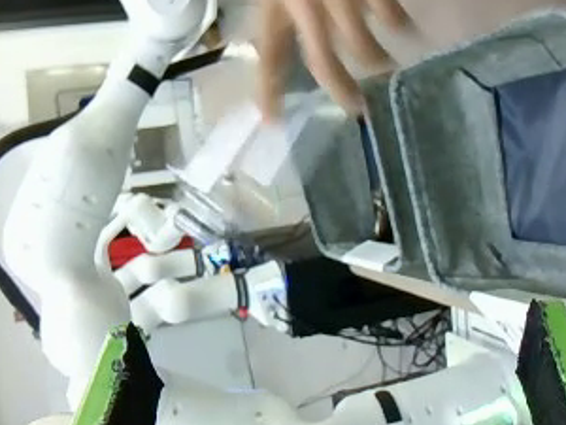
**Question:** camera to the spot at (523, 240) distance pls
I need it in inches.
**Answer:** 24.2 inches

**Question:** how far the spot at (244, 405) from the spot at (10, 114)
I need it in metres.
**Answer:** 4.461 metres

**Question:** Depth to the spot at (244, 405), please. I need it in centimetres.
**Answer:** 83.7 centimetres

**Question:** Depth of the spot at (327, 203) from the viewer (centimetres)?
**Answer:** 91.6 centimetres

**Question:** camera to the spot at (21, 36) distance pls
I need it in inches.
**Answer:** 183.9 inches

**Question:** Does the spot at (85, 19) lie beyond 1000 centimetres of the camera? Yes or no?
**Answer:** no

